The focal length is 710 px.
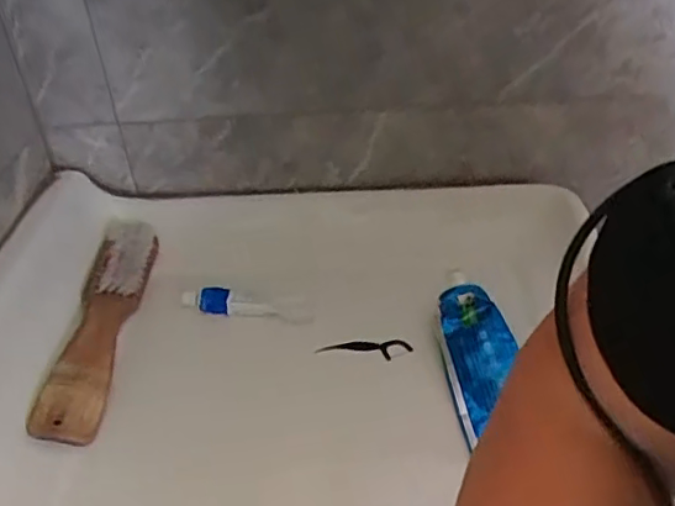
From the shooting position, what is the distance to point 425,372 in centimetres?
53.7

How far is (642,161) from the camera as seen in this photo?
2.043ft

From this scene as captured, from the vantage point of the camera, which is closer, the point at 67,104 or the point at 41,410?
the point at 41,410

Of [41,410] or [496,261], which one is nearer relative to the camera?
[41,410]

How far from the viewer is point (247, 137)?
59.7 centimetres

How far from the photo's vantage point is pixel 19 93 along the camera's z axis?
1.790 feet

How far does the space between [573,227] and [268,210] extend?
25.8 centimetres

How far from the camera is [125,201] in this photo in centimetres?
61.2

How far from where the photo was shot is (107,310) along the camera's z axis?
53.9 centimetres

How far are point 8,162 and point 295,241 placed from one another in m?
0.226

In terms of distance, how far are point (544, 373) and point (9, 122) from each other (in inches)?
16.99

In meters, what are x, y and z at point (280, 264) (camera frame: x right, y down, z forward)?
(-0.047, 0.010, 0.584)

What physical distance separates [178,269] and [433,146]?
0.243 meters

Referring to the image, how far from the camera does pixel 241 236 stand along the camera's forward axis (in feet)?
1.963

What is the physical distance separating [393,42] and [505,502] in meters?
0.372

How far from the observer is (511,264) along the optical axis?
1.896ft

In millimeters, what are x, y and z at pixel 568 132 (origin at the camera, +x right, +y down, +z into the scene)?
(203, -106, 619)

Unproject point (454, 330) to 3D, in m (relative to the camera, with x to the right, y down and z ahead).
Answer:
(0.089, 0.058, 0.533)

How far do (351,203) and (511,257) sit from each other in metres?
0.142

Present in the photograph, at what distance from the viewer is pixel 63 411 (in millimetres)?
473

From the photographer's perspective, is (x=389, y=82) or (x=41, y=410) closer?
(x=41, y=410)
